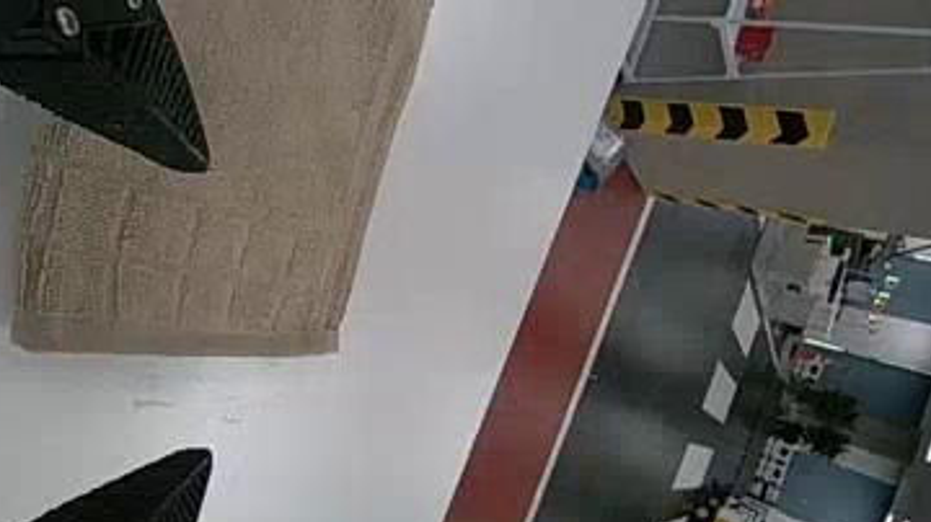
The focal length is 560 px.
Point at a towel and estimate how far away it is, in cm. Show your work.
Pixel: (249, 246)
Edge pixels: (21, 172), (375, 179)
Apparent size = √((375 − 21)² + (179 − 172)²) = 354 px
Physical size ≈ 16.8 cm
Depth = focal length × physical size ÷ apparent size = 560 × 16.8 ÷ 354 = 26.6 cm
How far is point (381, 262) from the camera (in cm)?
36.9
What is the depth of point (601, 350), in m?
3.162
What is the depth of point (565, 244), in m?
2.455
